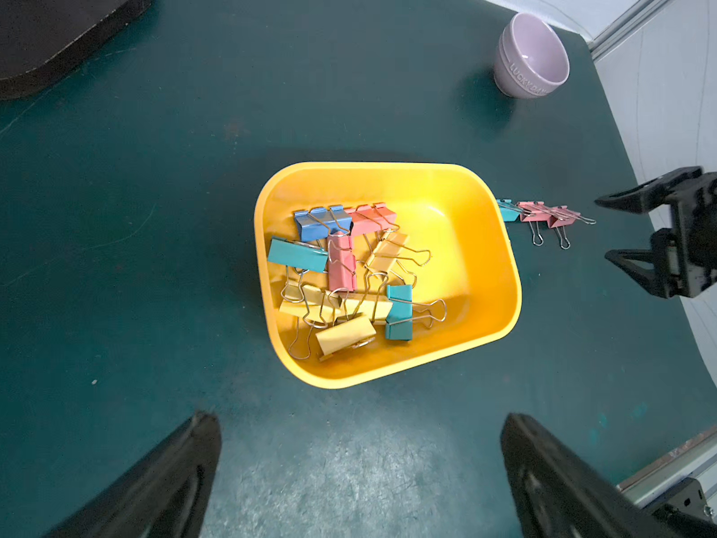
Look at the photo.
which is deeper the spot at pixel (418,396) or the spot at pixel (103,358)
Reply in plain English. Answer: Given the spot at pixel (418,396) and the spot at pixel (103,358), the farther one from the lens is the spot at pixel (418,396).
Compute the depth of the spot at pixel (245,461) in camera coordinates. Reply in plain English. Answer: The camera is separated from the spot at pixel (245,461) by 235mm.
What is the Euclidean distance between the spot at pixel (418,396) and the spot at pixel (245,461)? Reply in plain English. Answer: The actual distance between the spot at pixel (418,396) and the spot at pixel (245,461) is close to 160mm.
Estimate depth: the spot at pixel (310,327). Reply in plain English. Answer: From the viewpoint of this photo, the spot at pixel (310,327) is 271mm away.
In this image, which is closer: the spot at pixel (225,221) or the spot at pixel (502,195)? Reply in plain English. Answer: Between the spot at pixel (225,221) and the spot at pixel (502,195), the one closer to the camera is the spot at pixel (225,221).
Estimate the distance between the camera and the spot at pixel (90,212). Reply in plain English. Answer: The camera's distance to the spot at pixel (90,212) comes out to 233mm.
